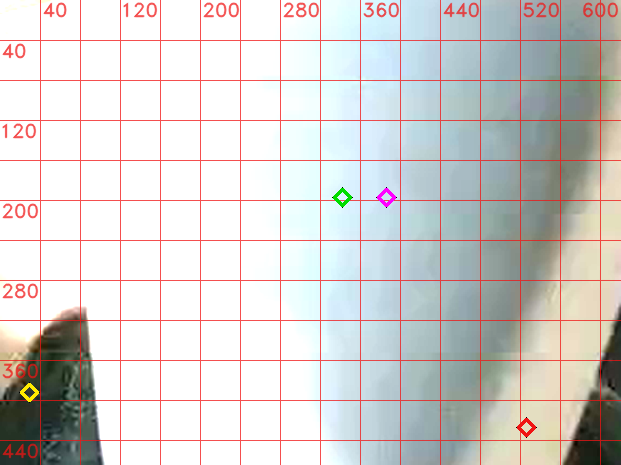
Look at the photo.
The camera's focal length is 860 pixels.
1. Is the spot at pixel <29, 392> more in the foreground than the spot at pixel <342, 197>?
no
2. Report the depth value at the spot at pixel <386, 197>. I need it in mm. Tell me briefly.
About 50 mm from the camera.
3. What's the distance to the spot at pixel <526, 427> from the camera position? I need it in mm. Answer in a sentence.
I'd estimate 63 mm.
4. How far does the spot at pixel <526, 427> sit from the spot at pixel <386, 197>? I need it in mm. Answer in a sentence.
I get 23 mm.
